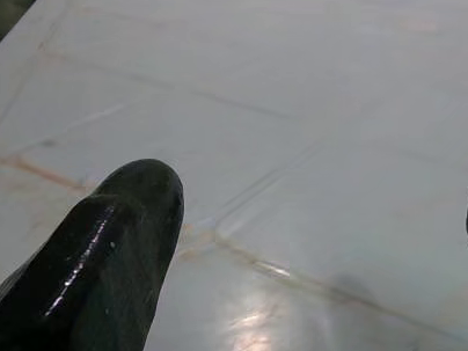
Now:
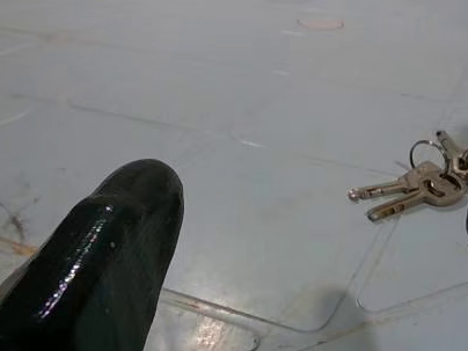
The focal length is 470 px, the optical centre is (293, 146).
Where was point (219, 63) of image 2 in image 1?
[324, 60]
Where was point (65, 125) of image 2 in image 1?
[187, 111]
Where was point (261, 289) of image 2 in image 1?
[408, 290]
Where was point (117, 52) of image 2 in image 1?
[224, 44]
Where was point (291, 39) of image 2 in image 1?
[391, 41]
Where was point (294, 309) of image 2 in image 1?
[447, 315]
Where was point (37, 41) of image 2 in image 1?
[147, 29]
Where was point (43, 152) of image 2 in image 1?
[171, 135]
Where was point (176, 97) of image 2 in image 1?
[289, 91]
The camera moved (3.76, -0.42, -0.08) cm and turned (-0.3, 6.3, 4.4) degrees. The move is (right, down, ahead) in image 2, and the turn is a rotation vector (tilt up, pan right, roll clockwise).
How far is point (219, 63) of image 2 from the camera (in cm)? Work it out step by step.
Match in image 1: (324, 60)
Lens distortion: small
Without the rotation = (324, 60) rotated by (0.3, -6.3, -4.4) degrees = (266, 57)
Disparity in x = 266 - 219 = 47 px
Pixels from centre = 266 - 293 = -27 px
Depth = (focal length × move right - pixels from centre × move ahead) / disparity = (470 × 3.76 - (-27) × (-0.08)) / 47 = (1767.2 - 2.16) / 47 = 1765.04 / 47 = 37.6 cm
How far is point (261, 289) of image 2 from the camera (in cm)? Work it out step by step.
Match in image 1: (408, 290)
Lens distortion: small
Without the rotation = (408, 290) rotated by (0.3, -6.3, -4.4) degrees = (365, 277)
Disparity in x = 365 - 261 = 104 px
Pixels from centre = 365 - 293 = 72 px
Depth = (focal length × move right - pixels from centre × move ahead) / disparity = (470 × 3.76 - 72 × (-0.08)) / 104 = (1767.2 - (-5.76)) / 104 = 1772.96 / 104 = 17.0 cm
